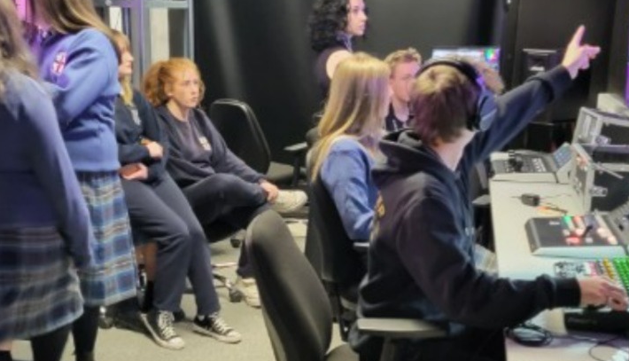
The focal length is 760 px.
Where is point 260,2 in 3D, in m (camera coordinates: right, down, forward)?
(-0.39, -1.27, 5.45)

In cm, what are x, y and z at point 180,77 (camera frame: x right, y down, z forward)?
(-61, -47, 346)

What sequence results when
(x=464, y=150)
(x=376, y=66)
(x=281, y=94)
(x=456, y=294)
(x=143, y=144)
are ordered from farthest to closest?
(x=281, y=94) → (x=143, y=144) → (x=376, y=66) → (x=464, y=150) → (x=456, y=294)

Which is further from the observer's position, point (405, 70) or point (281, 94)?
point (281, 94)

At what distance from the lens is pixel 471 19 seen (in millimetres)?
5310

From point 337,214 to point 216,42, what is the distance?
11.2 ft

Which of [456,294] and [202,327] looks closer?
[456,294]

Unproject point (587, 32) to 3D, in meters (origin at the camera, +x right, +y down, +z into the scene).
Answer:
(1.56, -0.85, 4.40)

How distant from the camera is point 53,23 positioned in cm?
236

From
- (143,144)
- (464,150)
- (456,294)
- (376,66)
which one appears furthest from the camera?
(143,144)

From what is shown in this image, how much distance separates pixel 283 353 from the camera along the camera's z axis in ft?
5.82

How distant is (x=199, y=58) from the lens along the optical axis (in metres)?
5.58

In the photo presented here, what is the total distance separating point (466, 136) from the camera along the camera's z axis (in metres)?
1.79

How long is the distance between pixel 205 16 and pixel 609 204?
361 cm

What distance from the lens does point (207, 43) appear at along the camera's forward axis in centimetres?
555

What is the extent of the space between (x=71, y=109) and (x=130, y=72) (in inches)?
40.2

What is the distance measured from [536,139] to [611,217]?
1841 mm

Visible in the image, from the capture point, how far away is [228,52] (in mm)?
5528

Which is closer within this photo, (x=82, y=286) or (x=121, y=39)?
(x=82, y=286)

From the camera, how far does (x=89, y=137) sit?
2433mm

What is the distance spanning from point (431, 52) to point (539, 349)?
383cm

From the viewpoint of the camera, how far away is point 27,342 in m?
3.12

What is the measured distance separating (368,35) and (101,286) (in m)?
3.36
